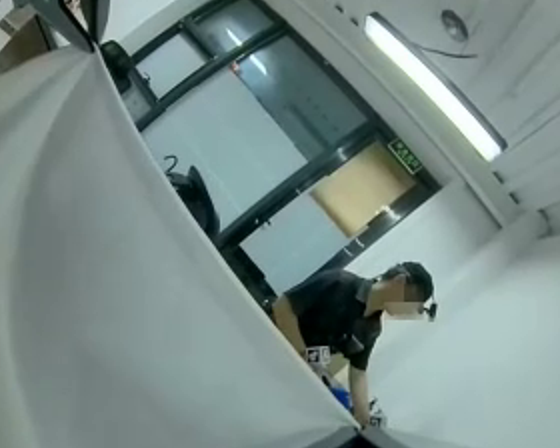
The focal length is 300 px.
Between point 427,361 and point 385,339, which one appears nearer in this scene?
point 427,361

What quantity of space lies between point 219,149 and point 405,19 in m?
2.029

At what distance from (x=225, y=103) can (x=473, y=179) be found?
8.332 feet

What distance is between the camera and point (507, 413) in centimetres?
71.1

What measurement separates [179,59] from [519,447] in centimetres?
430.0

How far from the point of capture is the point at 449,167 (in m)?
2.375

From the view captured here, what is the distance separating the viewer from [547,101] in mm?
1344

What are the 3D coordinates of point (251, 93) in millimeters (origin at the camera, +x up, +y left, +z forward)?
(1369, 334, 3217)

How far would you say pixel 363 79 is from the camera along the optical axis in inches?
109.47

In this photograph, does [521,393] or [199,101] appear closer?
[521,393]

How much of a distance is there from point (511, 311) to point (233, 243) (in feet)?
7.757

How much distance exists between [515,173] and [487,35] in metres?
1.081

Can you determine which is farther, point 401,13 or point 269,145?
point 269,145

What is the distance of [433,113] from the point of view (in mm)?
2392

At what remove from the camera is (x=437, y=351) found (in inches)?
61.48

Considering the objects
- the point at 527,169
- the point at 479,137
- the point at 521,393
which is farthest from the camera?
the point at 527,169

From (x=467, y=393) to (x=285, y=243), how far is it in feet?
6.763

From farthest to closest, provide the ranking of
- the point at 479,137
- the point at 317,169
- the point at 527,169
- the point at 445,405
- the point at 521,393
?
the point at 317,169 > the point at 527,169 > the point at 479,137 > the point at 445,405 > the point at 521,393

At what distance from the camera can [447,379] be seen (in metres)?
1.212

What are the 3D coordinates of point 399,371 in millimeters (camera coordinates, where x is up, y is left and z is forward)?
(-971, -762, 1733)

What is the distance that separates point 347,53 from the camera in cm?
278.2

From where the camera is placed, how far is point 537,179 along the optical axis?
173.5 centimetres

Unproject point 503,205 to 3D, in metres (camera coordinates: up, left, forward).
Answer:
(0.232, -1.842, 2.123)
